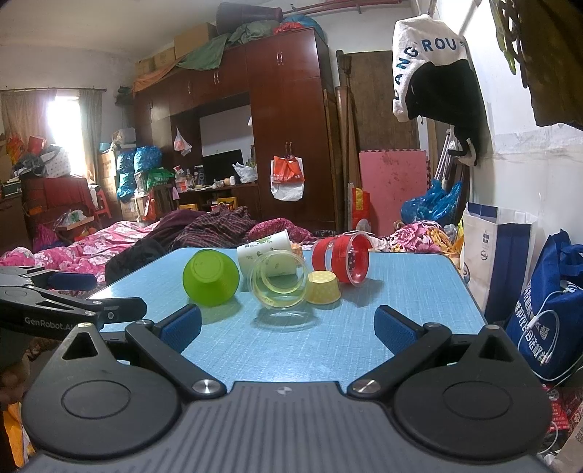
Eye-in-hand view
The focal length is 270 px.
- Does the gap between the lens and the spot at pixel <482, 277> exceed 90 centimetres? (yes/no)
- No.
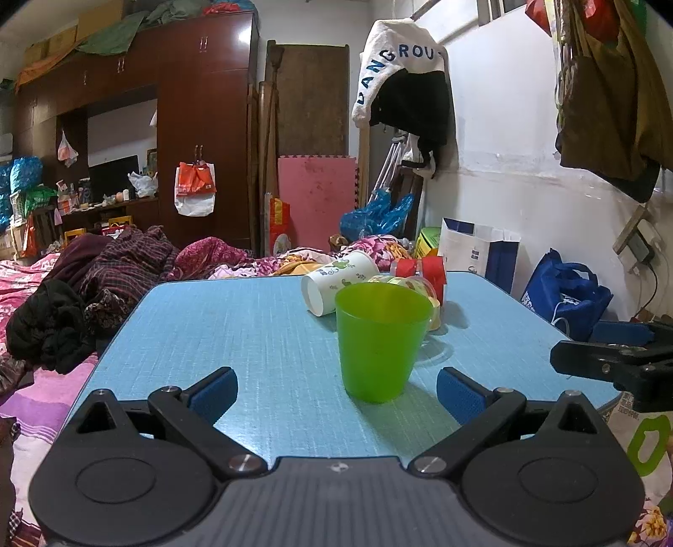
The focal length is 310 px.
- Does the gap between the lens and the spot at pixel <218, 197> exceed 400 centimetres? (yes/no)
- No.
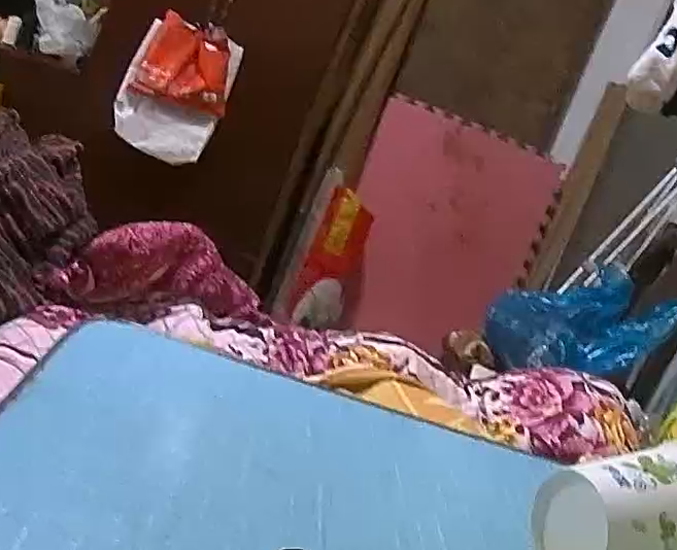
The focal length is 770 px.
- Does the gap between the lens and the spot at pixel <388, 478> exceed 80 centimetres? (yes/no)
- No.
